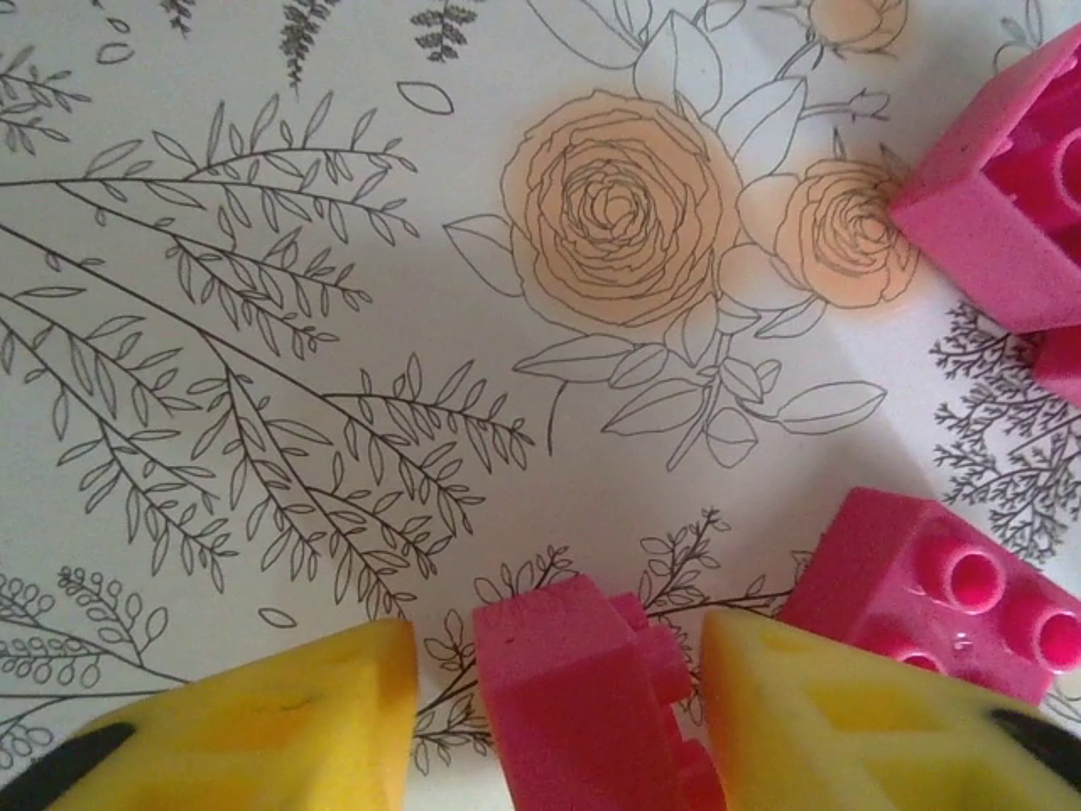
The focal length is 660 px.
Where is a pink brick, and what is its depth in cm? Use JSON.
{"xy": [575, 708], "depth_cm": 7.4}
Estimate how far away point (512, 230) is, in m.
0.11
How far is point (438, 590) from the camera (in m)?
0.10
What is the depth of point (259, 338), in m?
0.10
